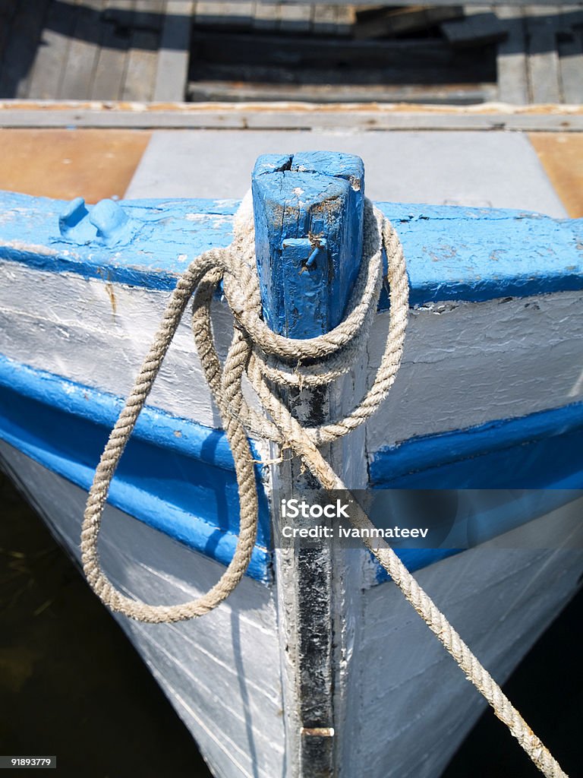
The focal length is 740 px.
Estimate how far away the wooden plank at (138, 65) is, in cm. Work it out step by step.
Edge pixels: (146, 29), (136, 101)
Real size ≈ 39.9 cm
Size in pixels = √((146 - 136)² + (101 - 29)²) = 73 px
Depth = focal length × real size / size in pixels = 740 × 39.9 / 73 = 404.5 cm
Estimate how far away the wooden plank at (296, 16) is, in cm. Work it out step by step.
Edge pixels: (279, 16), (311, 16)
Real size ≈ 19.0 cm
Size in pixels = 311 - 279 = 32 px
Depth = focal length × real size / size in pixels = 740 × 19.0 / 32 = 439.4 cm
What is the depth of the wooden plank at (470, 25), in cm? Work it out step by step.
Edge pixels: (440, 29), (508, 24)
Real size ≈ 38.2 cm
Size in pixels = √((508 - 440)² + (29 - 24)²) = 68 px
Depth = focal length × real size / size in pixels = 740 × 38.2 / 68 = 415.7 cm
